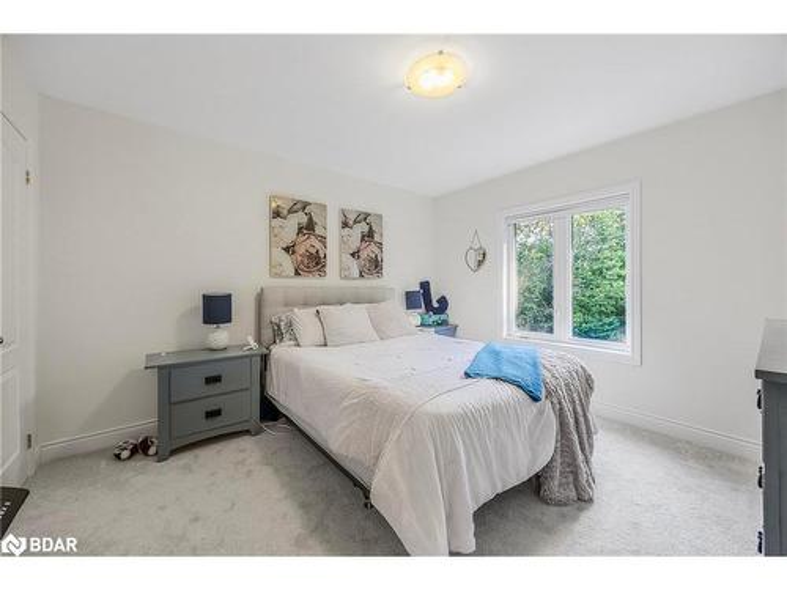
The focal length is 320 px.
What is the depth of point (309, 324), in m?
2.740
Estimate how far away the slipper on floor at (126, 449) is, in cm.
213.9
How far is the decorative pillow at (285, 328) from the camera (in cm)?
281.0
